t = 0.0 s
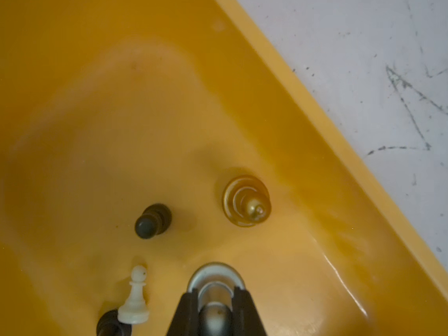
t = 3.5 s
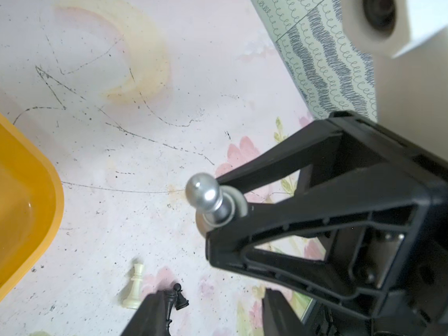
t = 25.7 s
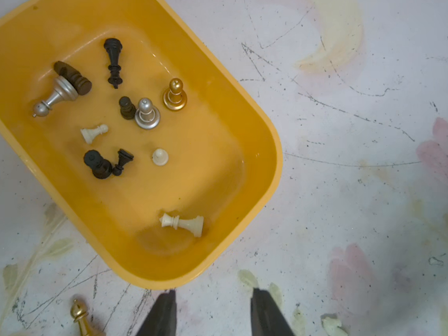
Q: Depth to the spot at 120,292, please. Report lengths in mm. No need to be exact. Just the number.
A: 243
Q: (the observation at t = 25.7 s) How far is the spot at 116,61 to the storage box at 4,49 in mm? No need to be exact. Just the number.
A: 92
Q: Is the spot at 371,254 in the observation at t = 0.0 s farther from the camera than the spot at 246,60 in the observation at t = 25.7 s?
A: no
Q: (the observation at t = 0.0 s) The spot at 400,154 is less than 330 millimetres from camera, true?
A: yes
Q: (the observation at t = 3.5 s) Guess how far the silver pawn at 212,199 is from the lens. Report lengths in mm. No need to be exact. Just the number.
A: 100
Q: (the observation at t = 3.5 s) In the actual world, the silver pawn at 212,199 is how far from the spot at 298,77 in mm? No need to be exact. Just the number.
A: 610
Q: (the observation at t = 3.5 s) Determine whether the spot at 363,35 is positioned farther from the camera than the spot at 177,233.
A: no
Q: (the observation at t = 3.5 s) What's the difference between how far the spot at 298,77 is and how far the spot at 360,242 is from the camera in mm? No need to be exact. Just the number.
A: 526
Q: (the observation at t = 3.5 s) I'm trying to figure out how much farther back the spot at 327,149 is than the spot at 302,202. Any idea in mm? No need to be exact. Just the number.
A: 32
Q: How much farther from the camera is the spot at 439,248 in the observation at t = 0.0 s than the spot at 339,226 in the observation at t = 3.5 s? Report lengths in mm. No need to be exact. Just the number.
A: 52
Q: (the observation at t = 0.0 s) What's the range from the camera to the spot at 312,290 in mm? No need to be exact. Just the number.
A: 148
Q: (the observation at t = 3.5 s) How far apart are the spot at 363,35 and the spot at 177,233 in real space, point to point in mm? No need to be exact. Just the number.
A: 272
